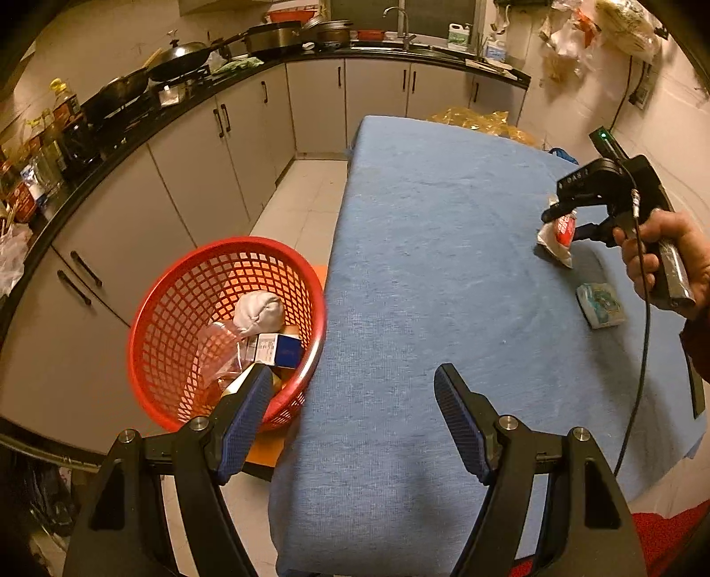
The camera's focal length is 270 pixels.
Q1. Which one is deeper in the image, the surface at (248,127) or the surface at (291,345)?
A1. The surface at (248,127).

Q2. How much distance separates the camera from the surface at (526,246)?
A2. About 276 millimetres.

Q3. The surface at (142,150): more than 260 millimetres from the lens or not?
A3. Yes.

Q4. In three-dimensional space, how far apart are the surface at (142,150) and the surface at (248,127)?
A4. About 655 millimetres.

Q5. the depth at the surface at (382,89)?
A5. About 1228 millimetres.

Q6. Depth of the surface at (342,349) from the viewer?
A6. About 205 millimetres.

